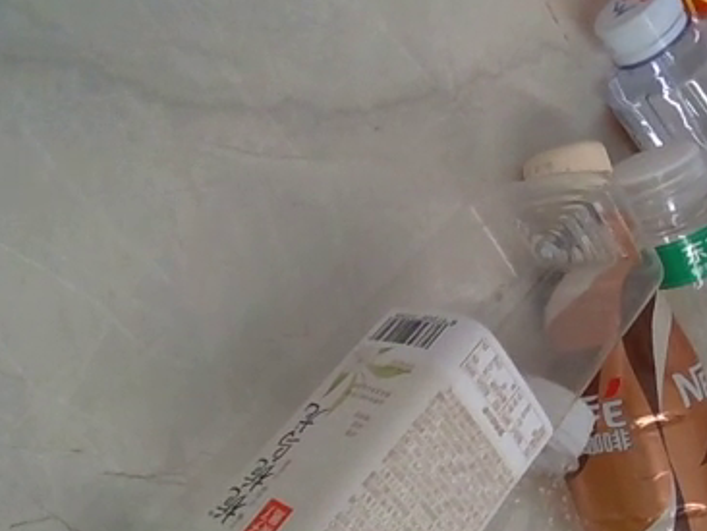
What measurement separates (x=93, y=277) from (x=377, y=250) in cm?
9.2

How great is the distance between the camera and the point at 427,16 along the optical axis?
0.899 ft

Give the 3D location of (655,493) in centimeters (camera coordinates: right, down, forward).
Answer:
(10.3, 7.7, 24.7)

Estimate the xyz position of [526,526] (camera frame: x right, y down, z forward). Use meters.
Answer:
(0.050, 0.075, 0.211)

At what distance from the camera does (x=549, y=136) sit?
1.000 feet

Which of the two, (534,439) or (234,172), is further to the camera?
(234,172)

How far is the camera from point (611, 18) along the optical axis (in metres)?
0.294

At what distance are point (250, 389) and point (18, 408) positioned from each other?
2.48 inches

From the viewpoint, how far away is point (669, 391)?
0.818 ft

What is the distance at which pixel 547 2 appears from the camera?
12.15 inches

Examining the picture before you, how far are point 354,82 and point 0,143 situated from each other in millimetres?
110

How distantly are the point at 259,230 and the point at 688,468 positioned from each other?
0.163 metres

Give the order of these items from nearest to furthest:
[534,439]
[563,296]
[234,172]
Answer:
1. [534,439]
2. [234,172]
3. [563,296]

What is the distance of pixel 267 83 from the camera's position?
9.39 inches

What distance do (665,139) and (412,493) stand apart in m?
0.204

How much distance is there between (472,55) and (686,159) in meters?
0.090

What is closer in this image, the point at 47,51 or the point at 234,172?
the point at 47,51

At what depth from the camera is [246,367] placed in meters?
0.228

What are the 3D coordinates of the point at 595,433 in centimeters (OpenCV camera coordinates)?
(8.5, 5.9, 25.6)

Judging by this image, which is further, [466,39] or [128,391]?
[466,39]

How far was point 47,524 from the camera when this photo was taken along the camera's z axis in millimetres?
196

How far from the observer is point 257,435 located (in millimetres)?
228

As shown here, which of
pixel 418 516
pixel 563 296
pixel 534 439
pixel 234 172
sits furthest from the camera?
pixel 563 296
